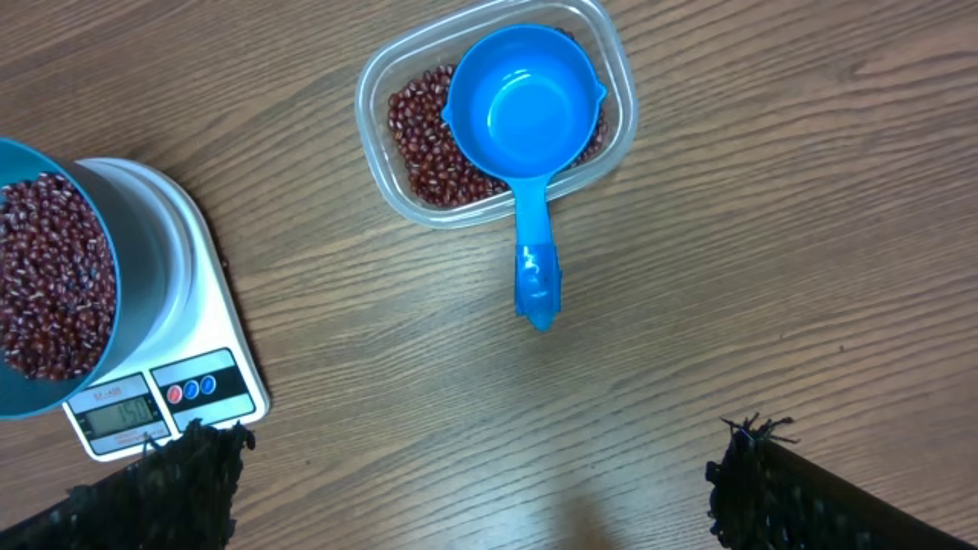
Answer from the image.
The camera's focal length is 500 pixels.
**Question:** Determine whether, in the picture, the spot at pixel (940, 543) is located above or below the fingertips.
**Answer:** In the picture, the spot at pixel (940, 543) is below the fingertips.

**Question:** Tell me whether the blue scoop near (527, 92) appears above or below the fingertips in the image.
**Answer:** The blue scoop near (527, 92) appears above the fingertips in the image.

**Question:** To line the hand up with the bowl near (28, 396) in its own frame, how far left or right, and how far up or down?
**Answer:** Go 29.0cm left and 12.9cm down.

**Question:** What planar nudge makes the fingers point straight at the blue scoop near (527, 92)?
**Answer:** Correction is 2.6cm right and 4.4cm up.

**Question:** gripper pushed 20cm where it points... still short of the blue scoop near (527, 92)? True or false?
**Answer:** True

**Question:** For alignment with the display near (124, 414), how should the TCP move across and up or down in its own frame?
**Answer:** Go 28.1cm left and 18.7cm down.

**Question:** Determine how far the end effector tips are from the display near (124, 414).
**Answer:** 40.6cm in a straight line.

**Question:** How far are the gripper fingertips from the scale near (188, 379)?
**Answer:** approx 35.9cm

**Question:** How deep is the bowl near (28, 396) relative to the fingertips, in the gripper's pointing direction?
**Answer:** Approximately 17.6cm.

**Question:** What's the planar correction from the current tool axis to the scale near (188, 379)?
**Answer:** Move 22.5cm left and 15.7cm down.

